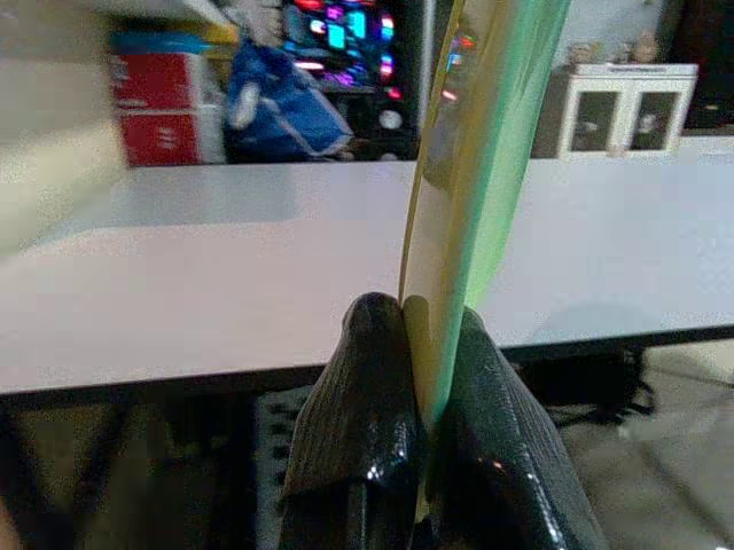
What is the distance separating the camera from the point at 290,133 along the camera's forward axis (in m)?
0.952

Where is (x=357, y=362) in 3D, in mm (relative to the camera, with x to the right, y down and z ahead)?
(-2, 12, 66)

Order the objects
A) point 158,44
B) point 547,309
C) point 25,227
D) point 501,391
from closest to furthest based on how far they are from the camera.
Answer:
point 501,391, point 547,309, point 25,227, point 158,44

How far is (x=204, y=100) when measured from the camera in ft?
2.885

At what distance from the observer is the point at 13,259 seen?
467 millimetres

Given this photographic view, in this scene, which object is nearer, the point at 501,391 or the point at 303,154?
the point at 501,391

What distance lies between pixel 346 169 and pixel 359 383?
82.7cm

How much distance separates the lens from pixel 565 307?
1.279ft

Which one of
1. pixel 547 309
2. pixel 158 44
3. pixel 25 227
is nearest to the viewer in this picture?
pixel 547 309

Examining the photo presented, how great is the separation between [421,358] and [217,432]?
91.5 cm

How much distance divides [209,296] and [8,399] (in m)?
0.150

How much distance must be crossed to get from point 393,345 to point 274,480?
0.774 m

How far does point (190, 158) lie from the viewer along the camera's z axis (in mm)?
890

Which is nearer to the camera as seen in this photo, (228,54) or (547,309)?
(547,309)

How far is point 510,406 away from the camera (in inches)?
2.42

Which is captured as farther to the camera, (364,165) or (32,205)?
(364,165)

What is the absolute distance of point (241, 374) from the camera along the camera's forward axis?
311 millimetres

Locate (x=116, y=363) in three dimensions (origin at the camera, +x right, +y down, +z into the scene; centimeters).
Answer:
(-16.8, 5.7, 30.6)

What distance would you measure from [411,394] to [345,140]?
1.006 m

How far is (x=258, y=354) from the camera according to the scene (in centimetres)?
31.9

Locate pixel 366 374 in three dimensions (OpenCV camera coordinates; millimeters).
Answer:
(-1, 13, 64)

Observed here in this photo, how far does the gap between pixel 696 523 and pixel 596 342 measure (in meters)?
0.865

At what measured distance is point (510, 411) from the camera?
0.199 feet
